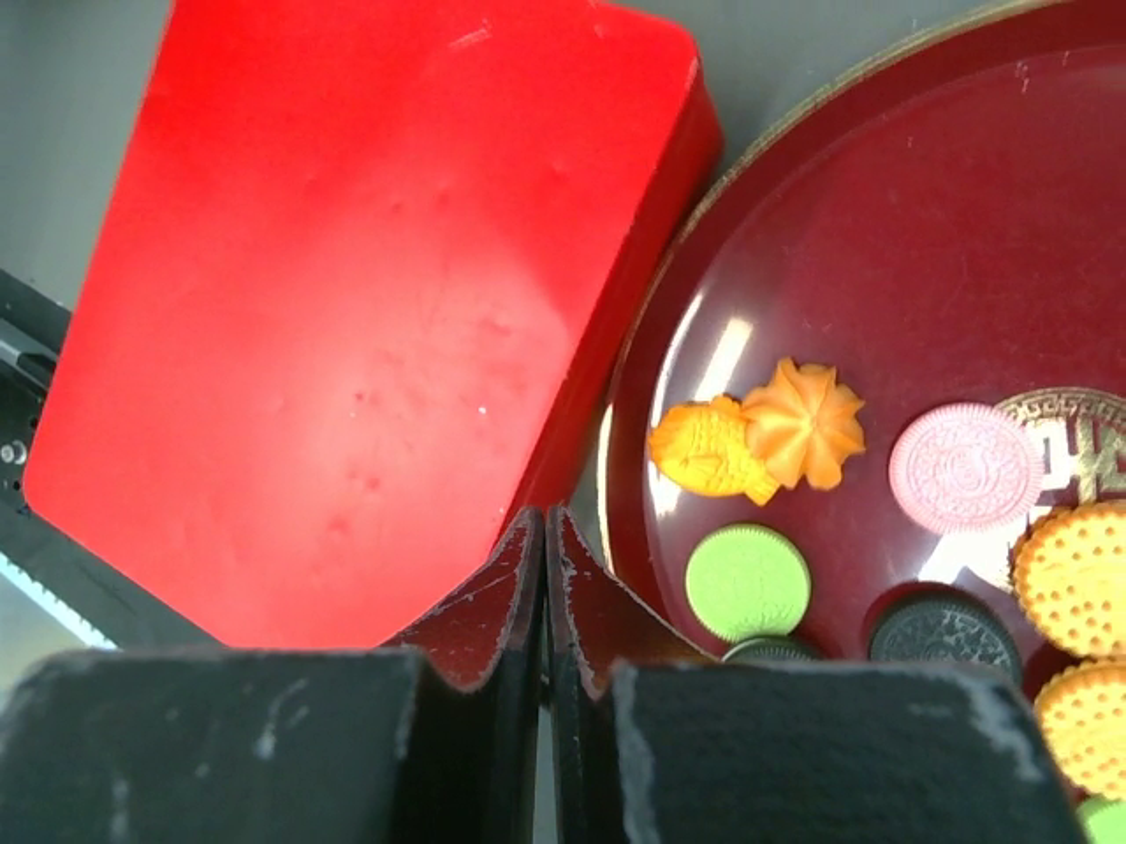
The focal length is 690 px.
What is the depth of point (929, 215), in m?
0.231
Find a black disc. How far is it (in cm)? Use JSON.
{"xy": [942, 630], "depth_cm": 22.7}
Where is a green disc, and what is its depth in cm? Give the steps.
Position in the image: (748, 582)
Opposite edges: (685, 583), (810, 583)
Apparent size = 810 - 685 = 125 px
True size ≈ 4.5 cm
Distance from the camera = focal length · true size / apparent size = 690 · 4.5 / 125 = 24.8 cm
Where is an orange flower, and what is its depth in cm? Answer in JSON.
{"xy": [808, 424], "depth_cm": 23.0}
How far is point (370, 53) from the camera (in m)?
0.226
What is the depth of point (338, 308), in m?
0.233
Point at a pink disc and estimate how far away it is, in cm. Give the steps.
Position in the image: (963, 465)
Opposite edges: (948, 404), (980, 531)
Apparent size = √((980 - 948)² + (531 - 404)²) = 131 px
True size ≈ 4.3 cm
Distance from the camera = focal length · true size / apparent size = 690 · 4.3 / 131 = 22.6 cm
